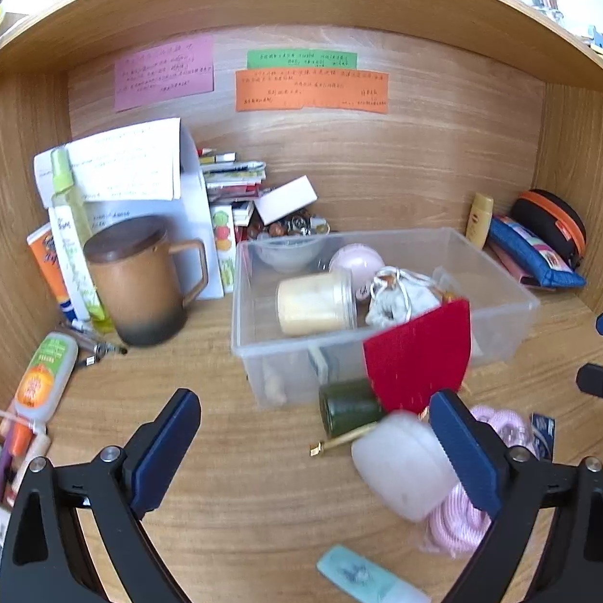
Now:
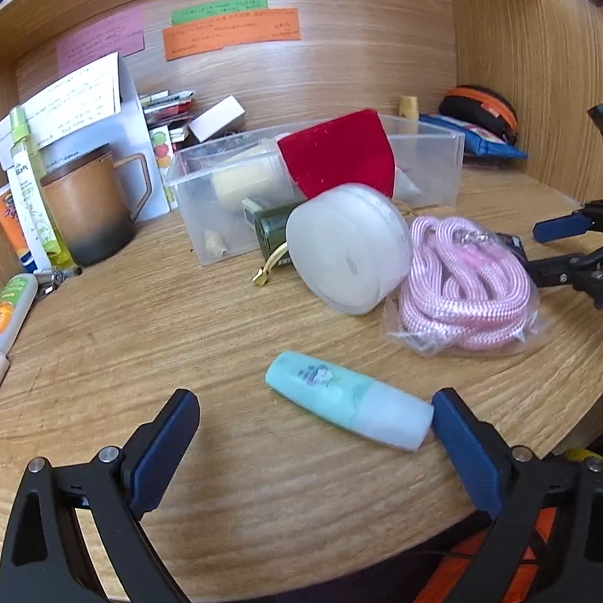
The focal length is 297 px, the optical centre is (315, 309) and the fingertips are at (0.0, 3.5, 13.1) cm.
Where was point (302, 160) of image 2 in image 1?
[383, 366]
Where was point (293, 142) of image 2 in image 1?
[378, 347]
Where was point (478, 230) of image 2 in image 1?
[521, 424]
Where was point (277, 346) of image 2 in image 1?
[326, 527]
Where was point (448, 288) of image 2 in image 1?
[471, 513]
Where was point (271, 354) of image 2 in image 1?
[321, 534]
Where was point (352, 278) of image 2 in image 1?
[402, 505]
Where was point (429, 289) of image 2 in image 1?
[460, 511]
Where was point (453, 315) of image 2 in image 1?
[468, 543]
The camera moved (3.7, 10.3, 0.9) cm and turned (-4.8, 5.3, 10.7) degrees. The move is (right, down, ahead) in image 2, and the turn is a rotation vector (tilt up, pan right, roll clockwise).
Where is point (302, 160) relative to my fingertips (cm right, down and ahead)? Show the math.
In image 1: (383, 366)
Lens distortion: too large to triangulate
Depth by eye ≈ 16.8 cm
Right of the camera ≈ -0.8 cm
Down from the camera ≈ -9.3 cm
Offset = (right, down, depth) − fingertips = (-0.8, -9.3, 16.8) − (0.0, 3.5, 13.1) = (-0.8, -12.8, 3.7) cm
Between the fingers? no
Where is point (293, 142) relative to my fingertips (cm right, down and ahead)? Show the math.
In image 1: (378, 347)
Lens distortion: too large to triangulate
Depth by eye ≈ 16.2 cm
Right of the camera ≈ -1.4 cm
Down from the camera ≈ -10.3 cm
Offset = (right, down, depth) − fingertips = (-1.4, -10.3, 16.2) − (0.0, 3.5, 13.1) = (-1.4, -13.8, 3.1) cm
Between the fingers? no
